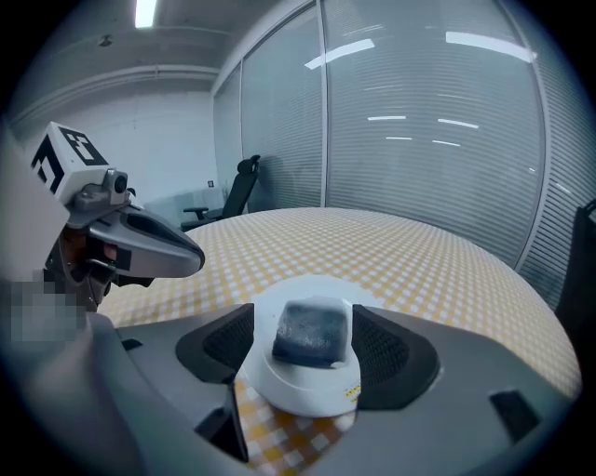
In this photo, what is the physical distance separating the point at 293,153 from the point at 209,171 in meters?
1.909

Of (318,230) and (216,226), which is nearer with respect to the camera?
(318,230)

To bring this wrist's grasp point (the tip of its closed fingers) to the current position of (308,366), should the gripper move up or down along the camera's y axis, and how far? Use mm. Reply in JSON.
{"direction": "down", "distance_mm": 52}

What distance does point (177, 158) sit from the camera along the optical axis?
1.650 metres

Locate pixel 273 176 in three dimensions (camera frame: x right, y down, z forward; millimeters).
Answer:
(-216, -515, 1115)

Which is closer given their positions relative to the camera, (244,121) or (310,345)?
(310,345)

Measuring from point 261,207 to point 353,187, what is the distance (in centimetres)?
97.2

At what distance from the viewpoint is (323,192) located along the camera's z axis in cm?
83.0

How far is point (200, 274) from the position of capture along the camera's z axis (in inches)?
8.11

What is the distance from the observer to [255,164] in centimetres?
109.2

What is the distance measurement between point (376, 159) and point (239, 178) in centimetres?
115.7

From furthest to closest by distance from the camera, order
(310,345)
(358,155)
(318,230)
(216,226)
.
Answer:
(358,155) > (216,226) > (318,230) > (310,345)

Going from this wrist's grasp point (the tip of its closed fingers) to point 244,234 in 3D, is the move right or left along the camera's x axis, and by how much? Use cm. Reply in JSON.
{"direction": "left", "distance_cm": 13.7}

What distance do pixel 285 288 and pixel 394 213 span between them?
2.154 ft

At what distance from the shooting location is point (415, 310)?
13.4 centimetres

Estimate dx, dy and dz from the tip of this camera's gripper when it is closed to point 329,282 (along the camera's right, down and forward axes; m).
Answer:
(0.047, 0.007, 0.075)

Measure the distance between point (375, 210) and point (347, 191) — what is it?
183 millimetres

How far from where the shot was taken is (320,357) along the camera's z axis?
0.092 meters

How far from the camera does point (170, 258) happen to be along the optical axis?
0.330 ft

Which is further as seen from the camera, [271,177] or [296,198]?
[271,177]

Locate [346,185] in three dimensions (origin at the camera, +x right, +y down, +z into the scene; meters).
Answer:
(0.262, -0.286, 0.724)

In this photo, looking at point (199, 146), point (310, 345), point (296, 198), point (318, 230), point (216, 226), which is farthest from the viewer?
point (199, 146)

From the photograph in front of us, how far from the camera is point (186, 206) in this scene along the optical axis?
1.667 m

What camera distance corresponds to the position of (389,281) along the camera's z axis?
18.9cm

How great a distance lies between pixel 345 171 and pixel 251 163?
2.538ft

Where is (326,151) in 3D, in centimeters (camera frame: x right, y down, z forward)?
(15.6, -49.5, 72.5)

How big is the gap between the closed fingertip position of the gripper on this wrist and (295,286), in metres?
0.070
